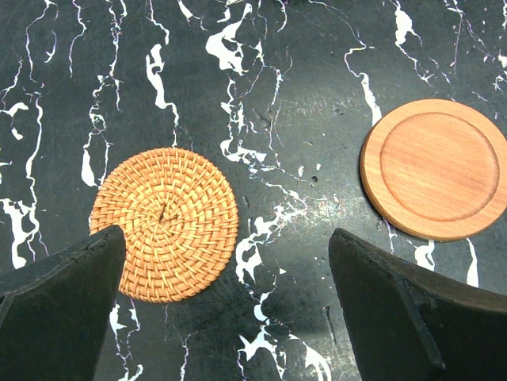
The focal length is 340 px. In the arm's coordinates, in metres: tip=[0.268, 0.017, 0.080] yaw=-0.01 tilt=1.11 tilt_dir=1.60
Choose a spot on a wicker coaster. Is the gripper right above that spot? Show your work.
Wicker coaster: pixel (166, 198)
Going straight down, the gripper lands at: (236, 246)
Offset right in the image ≈ -0.044 m
Offset up in the image ≈ 0.031 m
Image right, in the arm's axes = (cos(yaw), sin(yaw)) = (cos(-0.01), sin(-0.01)) = (1.000, -0.010)
Image up, in the arm's axes = (-sin(yaw), cos(yaw)) = (0.010, 1.000)
Move = offset right × image right + offset up × image up = -0.044 × (1.000, -0.010) + 0.031 × (0.010, 1.000) = (-0.044, 0.031) m
Target = tip + move = (0.268, 0.017) + (-0.044, 0.031) = (0.224, 0.048) m
Length of the move = √((-0.044)² + 0.031²) = 0.054 m
Lined up (within 0.02 m)? 0.054 ≥ 0.02, so no
